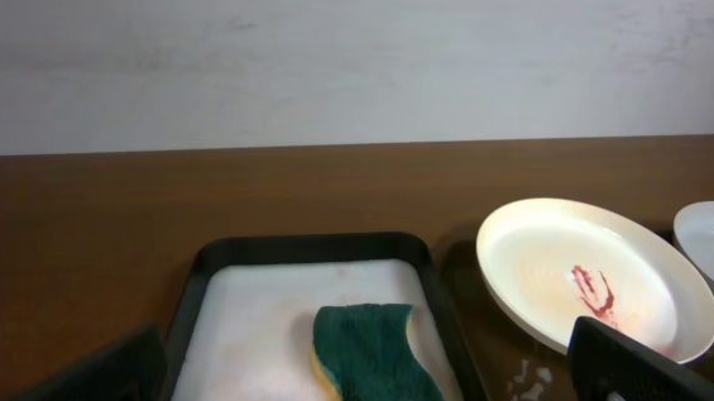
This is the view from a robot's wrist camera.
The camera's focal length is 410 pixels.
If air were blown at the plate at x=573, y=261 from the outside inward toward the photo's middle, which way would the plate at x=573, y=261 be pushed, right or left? left
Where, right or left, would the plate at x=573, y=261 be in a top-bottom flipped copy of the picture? right
